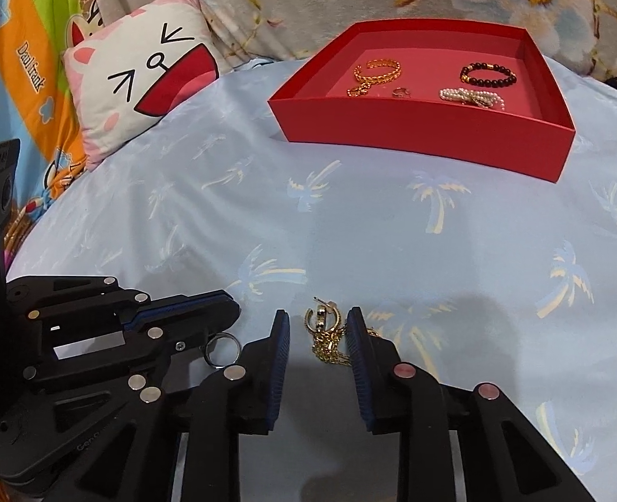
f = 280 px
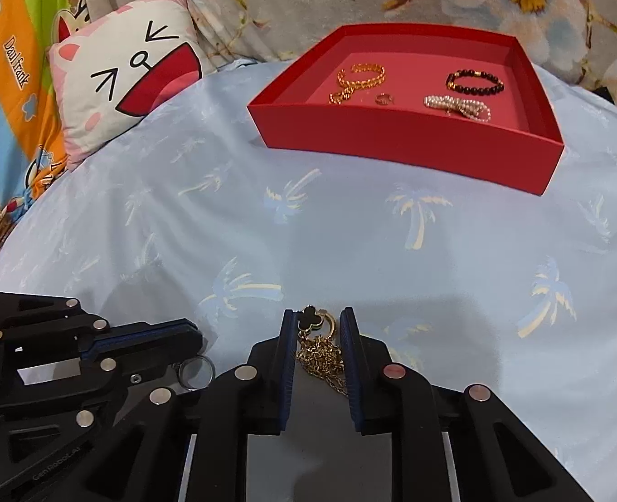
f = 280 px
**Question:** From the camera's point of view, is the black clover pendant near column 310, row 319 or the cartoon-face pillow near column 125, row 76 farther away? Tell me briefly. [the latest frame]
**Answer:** The cartoon-face pillow lies farther out.

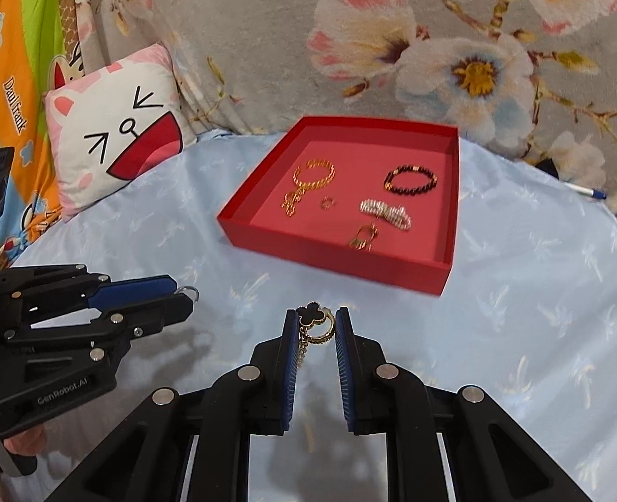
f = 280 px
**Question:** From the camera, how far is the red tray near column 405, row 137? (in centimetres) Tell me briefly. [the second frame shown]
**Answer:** I'd estimate 17.1 centimetres.

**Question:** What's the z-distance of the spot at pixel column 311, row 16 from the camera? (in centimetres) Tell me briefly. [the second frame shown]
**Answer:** About 35.7 centimetres.

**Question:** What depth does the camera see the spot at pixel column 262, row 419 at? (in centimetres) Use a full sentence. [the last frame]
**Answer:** The camera is 6.6 centimetres from the spot at pixel column 262, row 419.

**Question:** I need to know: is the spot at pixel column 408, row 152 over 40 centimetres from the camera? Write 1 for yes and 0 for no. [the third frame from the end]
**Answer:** 0

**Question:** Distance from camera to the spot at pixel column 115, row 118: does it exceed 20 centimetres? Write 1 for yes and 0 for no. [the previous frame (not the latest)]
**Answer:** 1

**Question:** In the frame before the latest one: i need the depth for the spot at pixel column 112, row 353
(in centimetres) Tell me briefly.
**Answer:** Estimated at 8.9 centimetres.

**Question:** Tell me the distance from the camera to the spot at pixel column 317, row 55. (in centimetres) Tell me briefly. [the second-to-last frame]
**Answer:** About 27.5 centimetres from the camera.

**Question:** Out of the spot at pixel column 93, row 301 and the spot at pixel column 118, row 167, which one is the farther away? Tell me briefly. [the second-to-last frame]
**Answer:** It's the spot at pixel column 118, row 167.

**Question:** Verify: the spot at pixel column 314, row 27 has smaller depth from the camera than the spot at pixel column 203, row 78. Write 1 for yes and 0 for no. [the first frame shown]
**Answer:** 1

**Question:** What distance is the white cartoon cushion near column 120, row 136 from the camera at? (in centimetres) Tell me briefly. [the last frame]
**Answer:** 45.5 centimetres from the camera.

